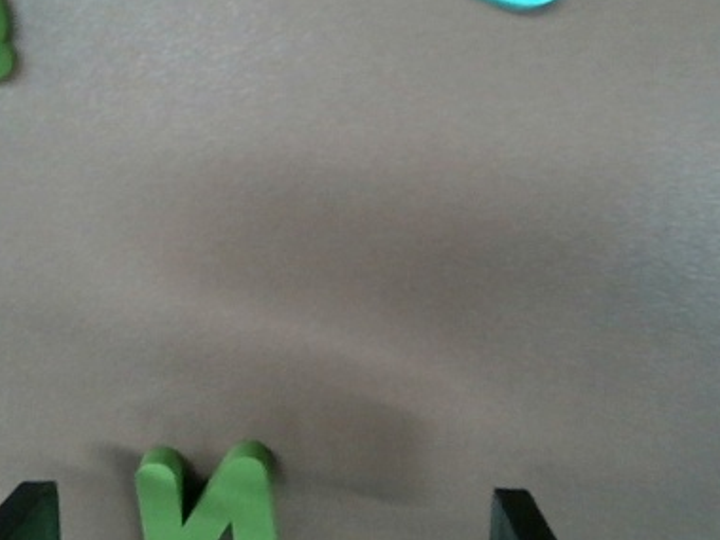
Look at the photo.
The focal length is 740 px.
Work out how far pixel x=260, y=21 is from the camera's viewpoint. approx. 6.0 inches
Where in the image can you see the worktop? x=281, y=201
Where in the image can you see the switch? no switch visible
